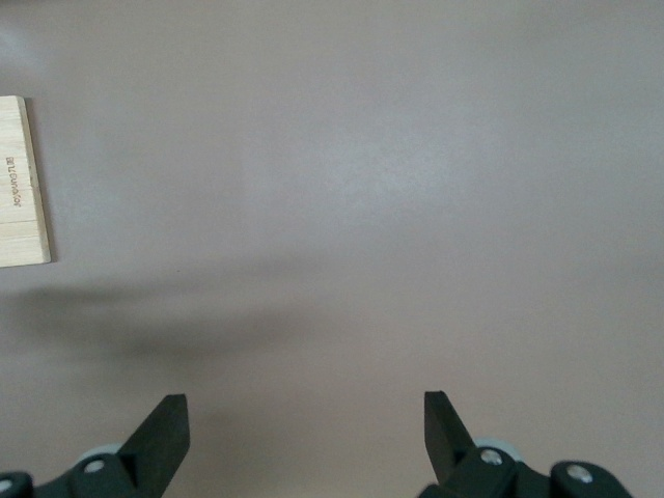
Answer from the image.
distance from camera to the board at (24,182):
56.2 centimetres
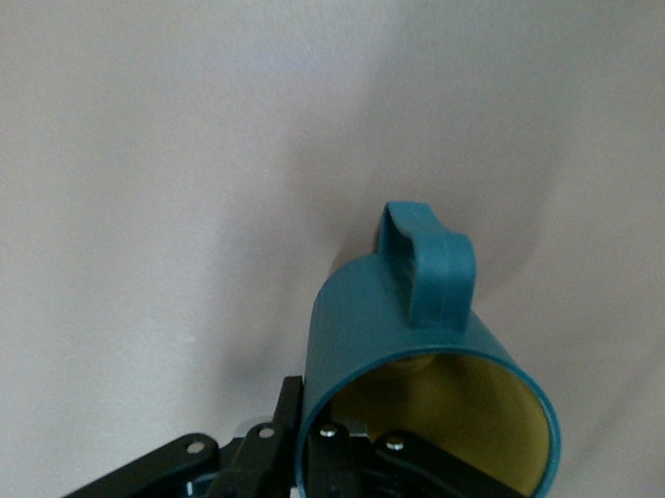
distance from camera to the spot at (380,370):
20.3 centimetres
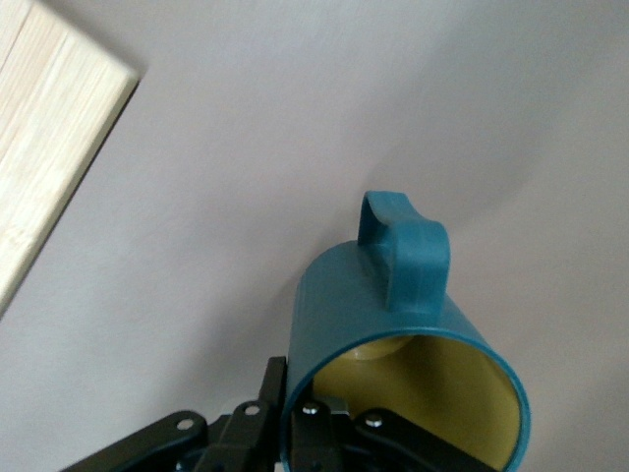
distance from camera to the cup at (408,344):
20.4 centimetres
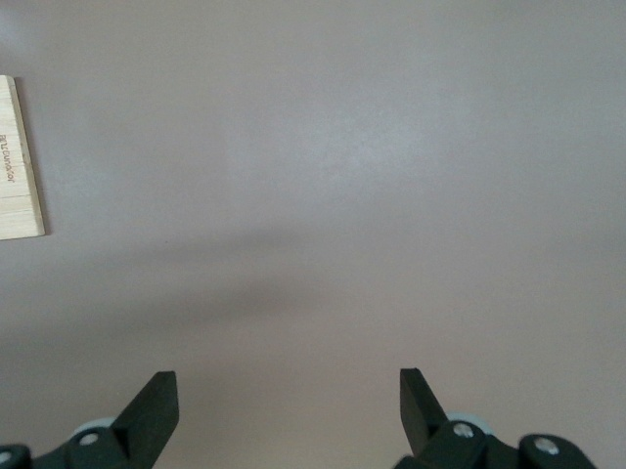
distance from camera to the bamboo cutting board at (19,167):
55.7 centimetres
